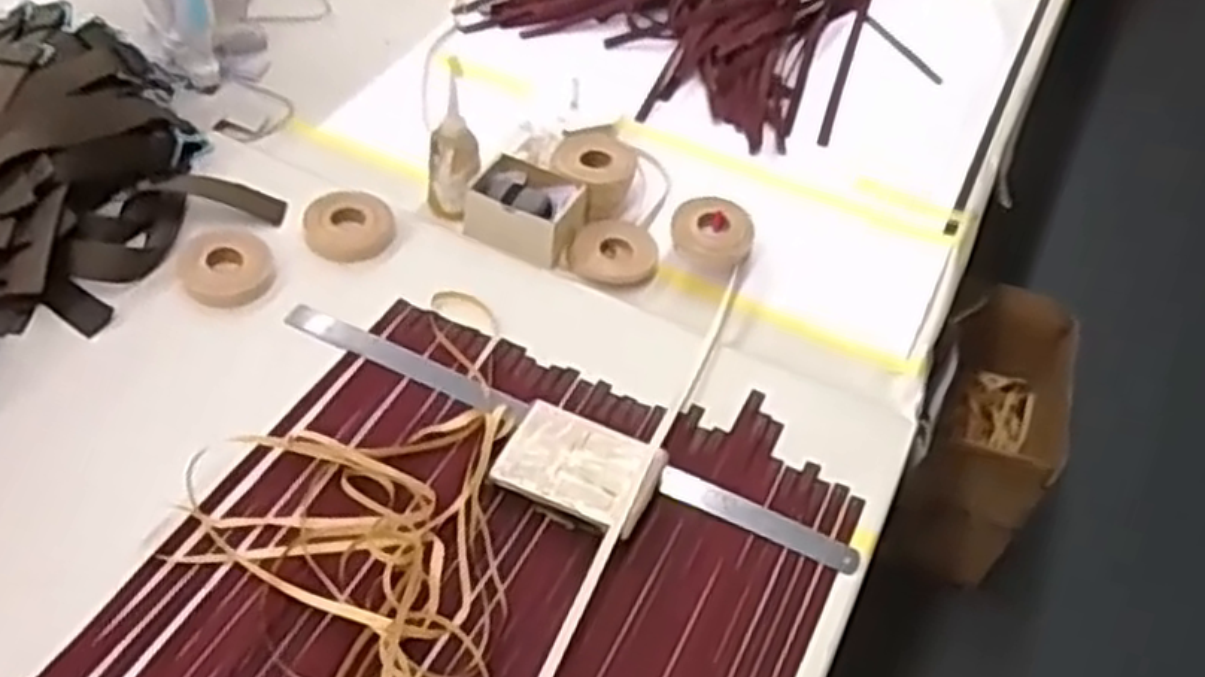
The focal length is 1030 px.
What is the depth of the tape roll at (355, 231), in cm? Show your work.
Opposite edges: (302, 227), (396, 227)
Real size: about 10.9 cm
Size in the image = 396 - 302 = 94 px
Depth = focal length * real size / size in the image = 1030 * 10.9 / 94 = 119.4 cm
